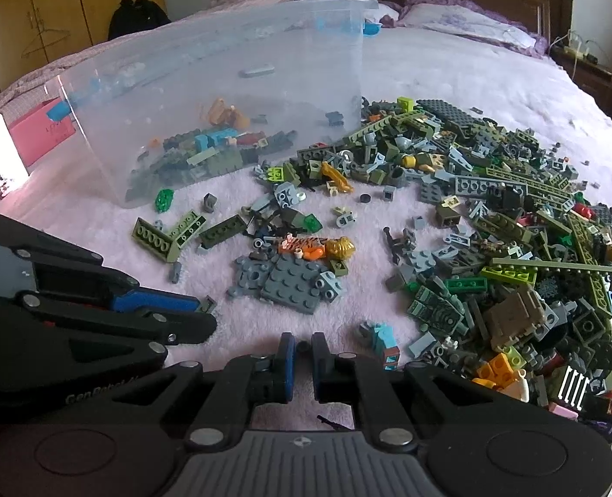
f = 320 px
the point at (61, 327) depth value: 9 cm
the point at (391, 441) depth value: 5 cm
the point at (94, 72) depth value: 17 cm
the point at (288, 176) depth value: 26 cm
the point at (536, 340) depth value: 13 cm
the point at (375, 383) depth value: 8 cm
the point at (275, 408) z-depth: 14 cm
